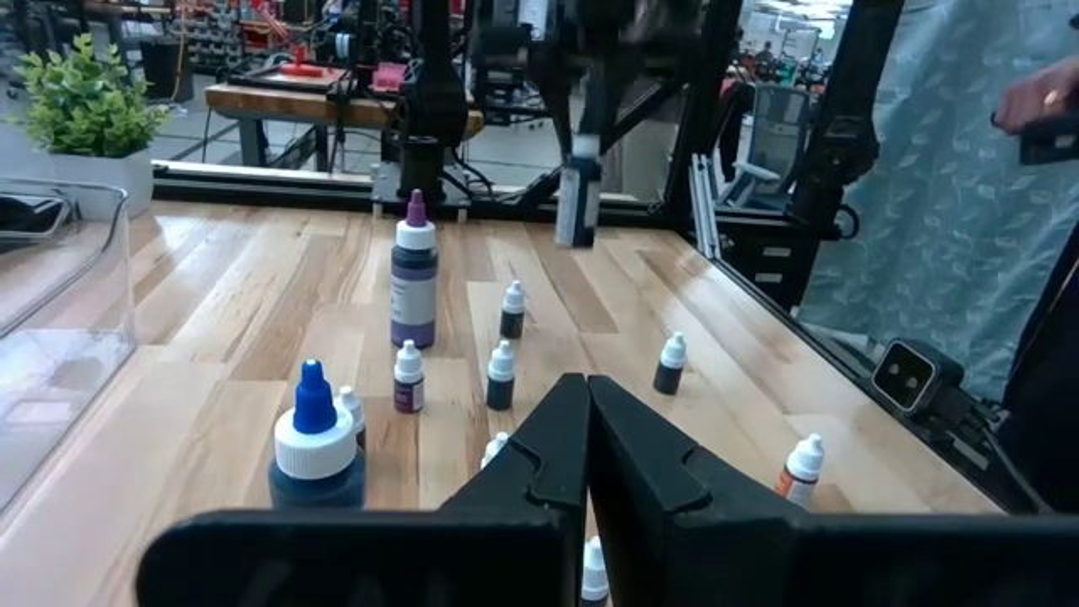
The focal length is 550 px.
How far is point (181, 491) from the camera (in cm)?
27.9
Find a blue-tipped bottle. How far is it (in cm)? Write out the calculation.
Position in the image: (316, 466)
Endpoints: (276, 434), (355, 432)
Span in pixels = sqrt((355 - 276)**2 + (434 - 432)**2) = 79 px
Real span ~ 2.6 cm
Depth = focal length * real span / span in pixels = 550 * 2.6 / 79 = 18.1 cm
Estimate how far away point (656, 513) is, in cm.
6.4
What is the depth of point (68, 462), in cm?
28.6
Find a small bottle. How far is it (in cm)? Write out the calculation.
Position in the image: (671, 356)
Endpoints: (662, 393), (679, 333)
Span in pixels = sqrt((679 - 662)**2 + (393 - 333)**2) = 62 px
Real span ~ 4.8 cm
Depth = focal length * real span / span in pixels = 550 * 4.8 / 62 = 42.6 cm
